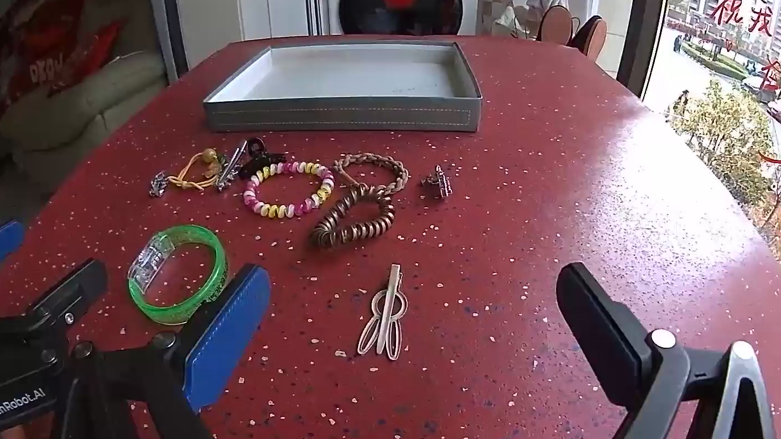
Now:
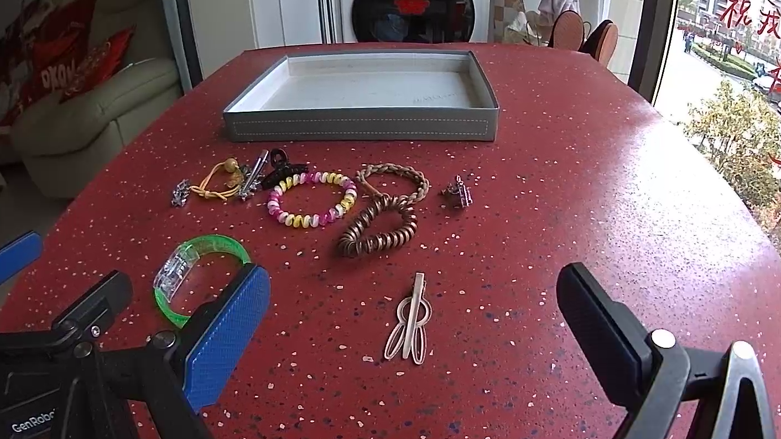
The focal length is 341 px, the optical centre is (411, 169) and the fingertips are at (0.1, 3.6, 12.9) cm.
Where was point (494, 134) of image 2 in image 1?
[476, 124]
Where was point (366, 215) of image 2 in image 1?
[342, 205]
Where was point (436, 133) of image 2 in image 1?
[417, 123]
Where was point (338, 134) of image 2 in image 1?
[318, 124]
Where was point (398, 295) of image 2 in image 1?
[373, 288]
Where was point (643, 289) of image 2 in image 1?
[631, 283]
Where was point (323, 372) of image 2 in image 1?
[294, 367]
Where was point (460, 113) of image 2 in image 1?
[442, 102]
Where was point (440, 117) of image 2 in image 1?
[421, 107]
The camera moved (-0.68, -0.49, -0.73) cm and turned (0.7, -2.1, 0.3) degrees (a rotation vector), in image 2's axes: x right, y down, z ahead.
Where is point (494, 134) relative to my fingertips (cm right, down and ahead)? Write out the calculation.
Match in image 1: (476, 124)
Lens distortion: small
Without the rotation = (476, 124) rotated by (-0.7, 2.1, -0.3) degrees = (489, 128)
Disparity in y = 128 - 134 = -6 px, too small to triangulate
Depth ≈ 33.3 cm
Right of the camera ≈ 8.3 cm
Down from the camera ≈ -3.6 cm
From the fingertips = (right, down, depth) - fingertips = (8.3, -3.6, 33.3) - (0.1, 3.6, 12.9) = (8.2, -7.2, 20.4) cm
Would closing now pinch that exact spot? no
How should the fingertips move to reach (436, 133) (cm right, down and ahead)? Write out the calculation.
Match in image 1: (417, 123)
Lens distortion: small
Without the rotation = (417, 123) rotated by (-0.7, 2.1, -0.3) degrees = (429, 127)
Disparity in x = 429 - 436 = -7 px, too small to triangulate
Depth ≈ 33.4 cm
Right of the camera = (x - centre x) * depth / focal length = (436 - 411) * 33.4 / 341 = 2.4 cm
Down from the camera = (y - centre y) * depth / focal length = (133 - 169) * 33.4 / 341 = -3.5 cm
From the fingertips = (right, down, depth) - fingertips = (2.4, -3.5, 33.4) - (0.1, 3.6, 12.9) = (2.3, -7.1, 20.5) cm
Would closing now pinch that exact spot? no
